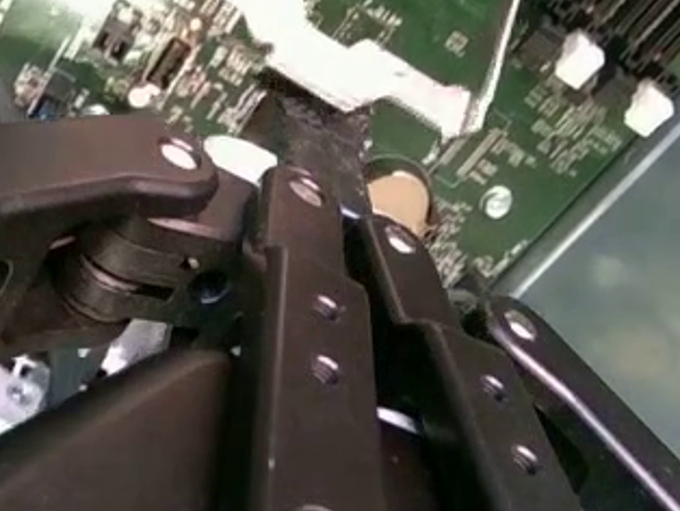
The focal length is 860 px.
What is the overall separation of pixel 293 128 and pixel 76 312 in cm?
6.0

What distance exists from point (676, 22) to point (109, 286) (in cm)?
14.4

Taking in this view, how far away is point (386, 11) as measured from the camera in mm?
191

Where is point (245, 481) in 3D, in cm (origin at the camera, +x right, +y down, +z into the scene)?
(-0.7, 1.7, 6.8)

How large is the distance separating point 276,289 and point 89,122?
1.42 inches

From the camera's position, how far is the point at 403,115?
205 mm

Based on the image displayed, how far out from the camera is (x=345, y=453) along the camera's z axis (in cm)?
7.5

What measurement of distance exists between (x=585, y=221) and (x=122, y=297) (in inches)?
5.49

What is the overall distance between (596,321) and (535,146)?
0.144 ft

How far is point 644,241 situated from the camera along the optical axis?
20.0 centimetres

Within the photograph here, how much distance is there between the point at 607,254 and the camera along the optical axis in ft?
0.683

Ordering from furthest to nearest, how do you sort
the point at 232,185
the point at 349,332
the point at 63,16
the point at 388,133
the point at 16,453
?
the point at 388,133
the point at 63,16
the point at 232,185
the point at 349,332
the point at 16,453

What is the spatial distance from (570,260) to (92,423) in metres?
0.166

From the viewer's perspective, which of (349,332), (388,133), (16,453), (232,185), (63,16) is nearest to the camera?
(16,453)

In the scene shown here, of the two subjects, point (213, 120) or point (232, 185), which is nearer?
point (232, 185)

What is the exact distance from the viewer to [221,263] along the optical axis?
114 mm

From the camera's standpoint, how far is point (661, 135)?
208mm

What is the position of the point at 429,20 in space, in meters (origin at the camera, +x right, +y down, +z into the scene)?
(0.020, -0.053, 0.193)

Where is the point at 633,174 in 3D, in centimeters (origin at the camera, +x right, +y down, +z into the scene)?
(6.9, -2.0, 21.2)

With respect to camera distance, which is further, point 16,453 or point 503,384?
point 503,384

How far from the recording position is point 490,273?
23.3 cm

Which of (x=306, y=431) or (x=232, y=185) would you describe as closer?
(x=306, y=431)

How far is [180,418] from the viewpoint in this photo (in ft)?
0.255
